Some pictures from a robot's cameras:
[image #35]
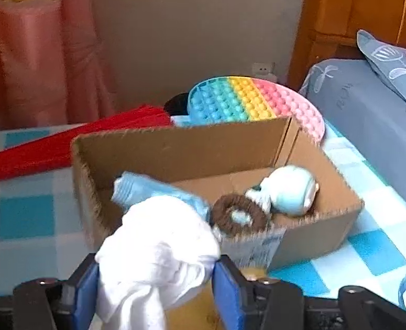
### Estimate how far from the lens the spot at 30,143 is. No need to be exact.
approximately 40 centimeters

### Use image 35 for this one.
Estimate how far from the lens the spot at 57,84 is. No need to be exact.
approximately 50 centimeters

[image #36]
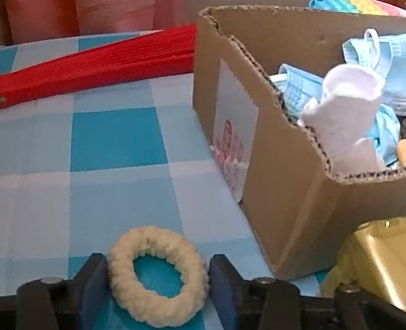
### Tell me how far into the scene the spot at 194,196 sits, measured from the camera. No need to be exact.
approximately 20 centimeters

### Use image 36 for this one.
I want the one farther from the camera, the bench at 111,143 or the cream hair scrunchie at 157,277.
the bench

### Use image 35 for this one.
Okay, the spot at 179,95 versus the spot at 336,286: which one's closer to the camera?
the spot at 336,286

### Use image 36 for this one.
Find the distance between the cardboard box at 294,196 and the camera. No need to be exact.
approximately 14 centimeters

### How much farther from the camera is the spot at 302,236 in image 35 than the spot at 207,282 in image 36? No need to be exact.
15 centimeters

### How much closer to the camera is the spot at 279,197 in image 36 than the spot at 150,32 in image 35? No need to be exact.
95 centimeters

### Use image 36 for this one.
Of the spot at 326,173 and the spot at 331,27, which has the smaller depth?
the spot at 326,173

